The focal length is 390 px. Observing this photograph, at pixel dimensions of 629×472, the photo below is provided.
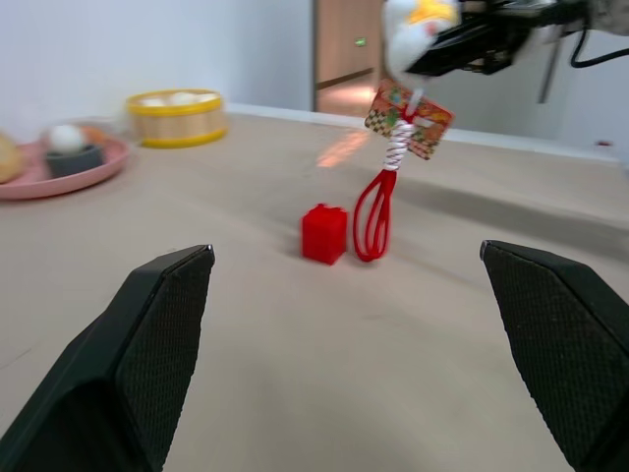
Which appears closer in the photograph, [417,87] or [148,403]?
[148,403]

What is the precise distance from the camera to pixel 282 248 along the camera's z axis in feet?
1.141

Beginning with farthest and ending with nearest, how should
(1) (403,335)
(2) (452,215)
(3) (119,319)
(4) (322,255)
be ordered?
(2) (452,215) → (4) (322,255) → (1) (403,335) → (3) (119,319)

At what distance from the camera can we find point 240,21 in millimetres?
882

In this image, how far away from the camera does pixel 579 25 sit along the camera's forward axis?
0.275 m

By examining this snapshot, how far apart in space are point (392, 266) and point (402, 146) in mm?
103

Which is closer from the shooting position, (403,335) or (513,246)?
(513,246)

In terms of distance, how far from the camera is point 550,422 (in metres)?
0.073

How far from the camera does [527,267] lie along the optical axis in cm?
7.8

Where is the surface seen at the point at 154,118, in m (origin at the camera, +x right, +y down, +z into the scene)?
(-0.249, -0.182, 0.600)

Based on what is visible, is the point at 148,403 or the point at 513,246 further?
the point at 513,246

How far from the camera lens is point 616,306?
65 millimetres

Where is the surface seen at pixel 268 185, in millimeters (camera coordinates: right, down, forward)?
(-56, -61, 477)

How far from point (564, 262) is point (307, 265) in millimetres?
257

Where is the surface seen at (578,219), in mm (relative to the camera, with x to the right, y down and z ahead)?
(274, -15, 397)

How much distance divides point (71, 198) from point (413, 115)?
0.404m

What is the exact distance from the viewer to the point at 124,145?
0.540 m

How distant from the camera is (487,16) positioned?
10.24 inches

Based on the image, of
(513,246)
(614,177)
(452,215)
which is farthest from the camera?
(614,177)

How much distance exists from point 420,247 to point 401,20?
183 millimetres

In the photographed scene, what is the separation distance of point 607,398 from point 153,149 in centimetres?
65.8

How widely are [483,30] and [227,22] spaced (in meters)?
0.748

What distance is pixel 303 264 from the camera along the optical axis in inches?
12.83
